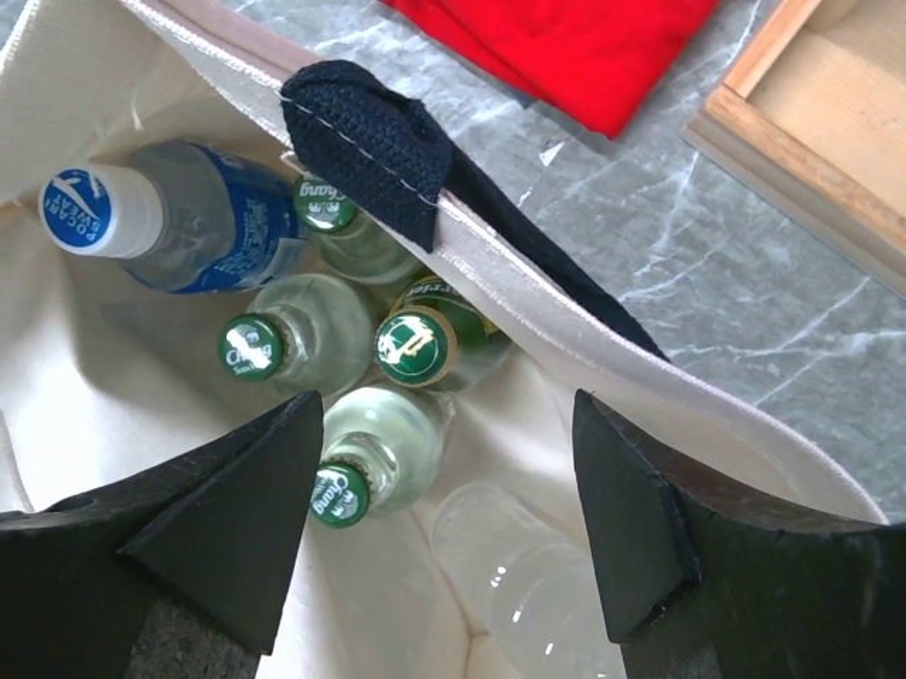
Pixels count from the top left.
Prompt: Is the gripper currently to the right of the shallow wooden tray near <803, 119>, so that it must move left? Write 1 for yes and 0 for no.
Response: 0

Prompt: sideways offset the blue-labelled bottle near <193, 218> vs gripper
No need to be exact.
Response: Left: 9 centimeters

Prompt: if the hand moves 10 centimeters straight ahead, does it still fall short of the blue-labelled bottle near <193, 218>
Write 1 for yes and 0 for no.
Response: 0

